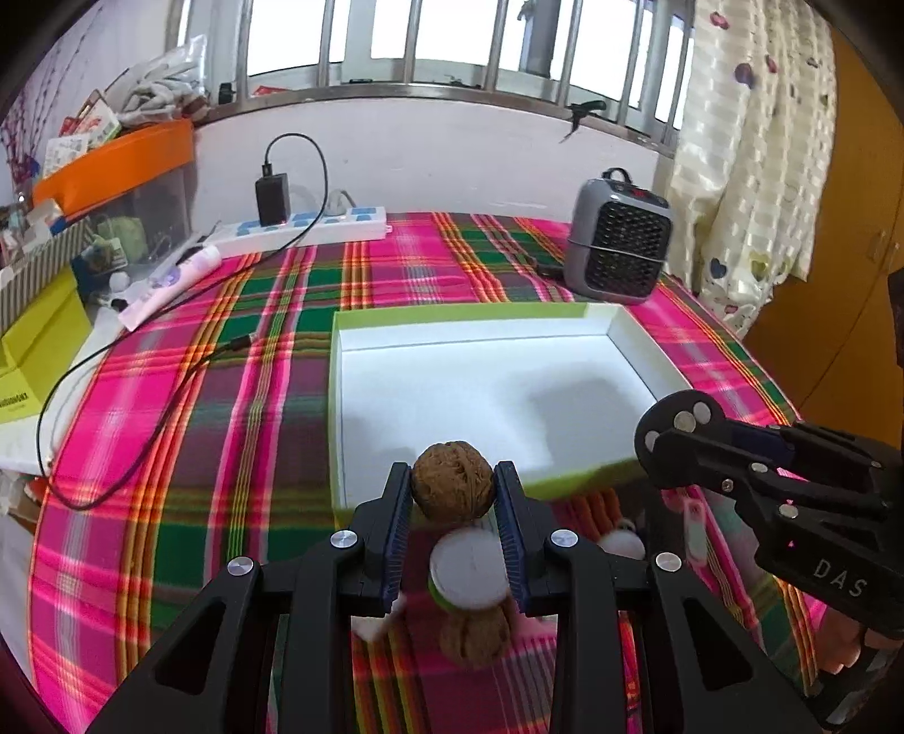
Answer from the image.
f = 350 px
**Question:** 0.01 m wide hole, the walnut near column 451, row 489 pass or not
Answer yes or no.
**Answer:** no

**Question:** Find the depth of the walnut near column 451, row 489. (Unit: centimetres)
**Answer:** around 10.5 cm

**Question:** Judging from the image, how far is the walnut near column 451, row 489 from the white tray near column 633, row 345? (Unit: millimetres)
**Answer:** around 233 mm

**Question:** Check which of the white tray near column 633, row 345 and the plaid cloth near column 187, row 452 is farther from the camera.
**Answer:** the white tray

